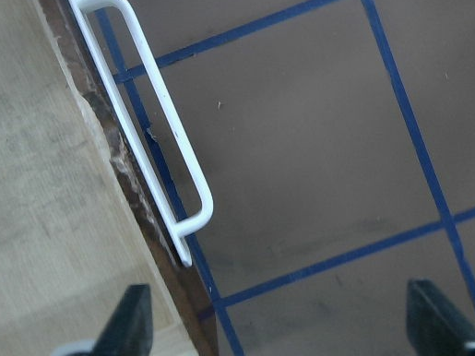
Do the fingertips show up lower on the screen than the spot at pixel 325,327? no
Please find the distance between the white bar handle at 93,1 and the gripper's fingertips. 20.2 centimetres
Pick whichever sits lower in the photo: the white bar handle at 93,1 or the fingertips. the fingertips
